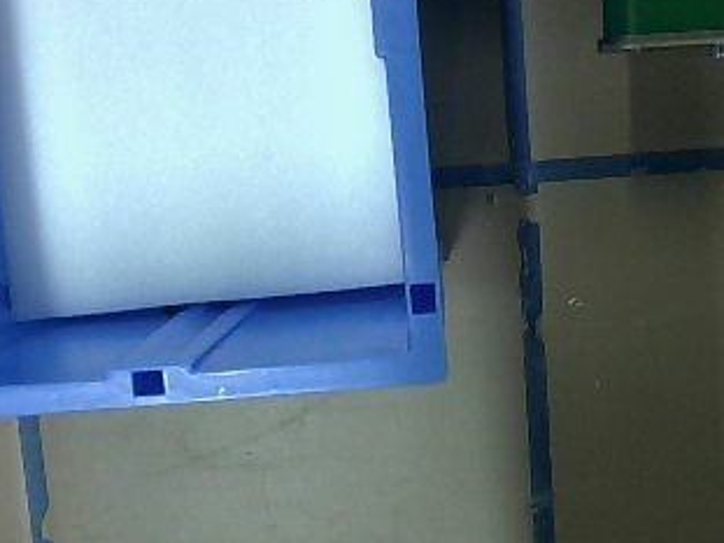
Of pixel <394, 54> and pixel <368, 101>, the one farther from the camera is pixel <368, 101>.
Pixel <84, 418> and pixel <394, 54> are 23.3 centimeters apart.
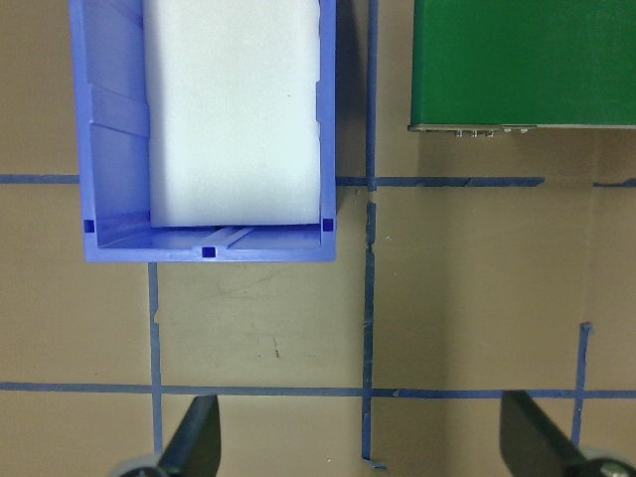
Pixel <329, 451> and pixel <371, 80> are 38.8 centimeters apart.
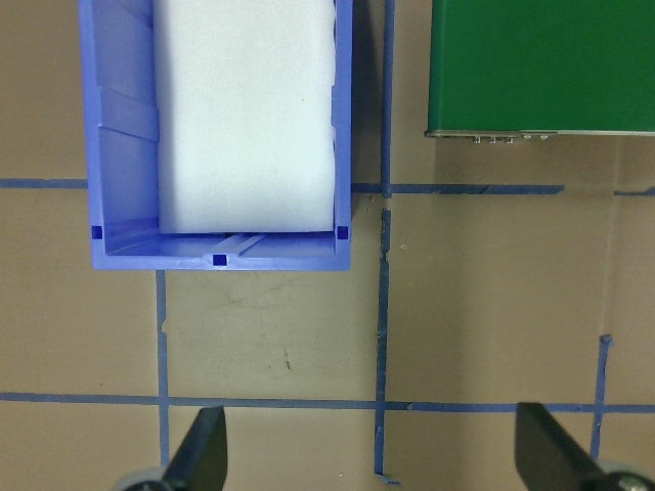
Pixel <226, 332> and pixel <239, 311> are 2.7 centimeters apart.
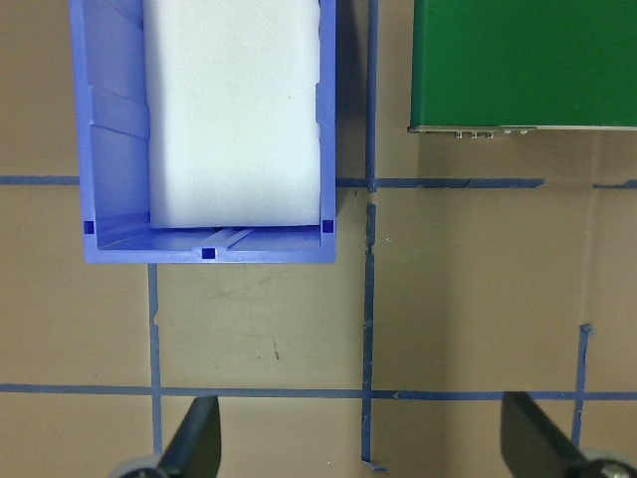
Pixel <144, 101> and pixel <484, 18> are 31.4 centimeters apart.
